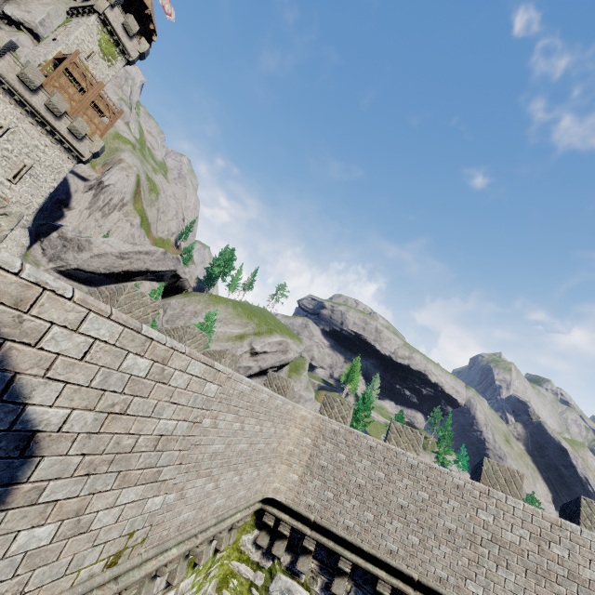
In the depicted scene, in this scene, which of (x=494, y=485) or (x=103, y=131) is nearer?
(x=494, y=485)

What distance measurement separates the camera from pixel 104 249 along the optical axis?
132 ft

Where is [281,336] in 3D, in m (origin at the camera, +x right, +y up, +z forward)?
(-2.97, -7.04, 54.25)

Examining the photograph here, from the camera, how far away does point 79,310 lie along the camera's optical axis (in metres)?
2.26

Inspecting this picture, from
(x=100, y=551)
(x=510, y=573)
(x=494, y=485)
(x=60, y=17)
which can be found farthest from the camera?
(x=60, y=17)

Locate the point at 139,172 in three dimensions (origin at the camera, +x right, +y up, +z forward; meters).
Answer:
(-35.69, 28.32, 67.38)

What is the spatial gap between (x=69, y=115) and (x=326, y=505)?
41.7 metres

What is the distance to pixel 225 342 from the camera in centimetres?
4681

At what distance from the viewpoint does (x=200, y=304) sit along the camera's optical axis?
163 ft

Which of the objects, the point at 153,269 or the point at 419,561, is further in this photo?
the point at 153,269

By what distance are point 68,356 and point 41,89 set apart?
132 ft

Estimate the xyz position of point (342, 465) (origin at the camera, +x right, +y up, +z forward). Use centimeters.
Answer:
(129, -479, 849)

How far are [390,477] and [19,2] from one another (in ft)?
339

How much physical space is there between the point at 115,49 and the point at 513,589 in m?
54.7

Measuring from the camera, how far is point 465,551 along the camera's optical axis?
717cm

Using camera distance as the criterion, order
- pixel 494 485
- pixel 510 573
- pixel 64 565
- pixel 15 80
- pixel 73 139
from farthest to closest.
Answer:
pixel 73 139
pixel 15 80
pixel 494 485
pixel 510 573
pixel 64 565

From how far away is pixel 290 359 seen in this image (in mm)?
56125

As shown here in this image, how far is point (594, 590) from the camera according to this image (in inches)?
255

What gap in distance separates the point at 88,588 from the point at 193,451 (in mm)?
1594

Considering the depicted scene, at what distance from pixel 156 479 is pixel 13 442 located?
6.65 ft

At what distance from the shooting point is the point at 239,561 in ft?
27.2

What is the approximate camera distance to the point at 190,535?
15.6 ft

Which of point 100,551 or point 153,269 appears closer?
point 100,551
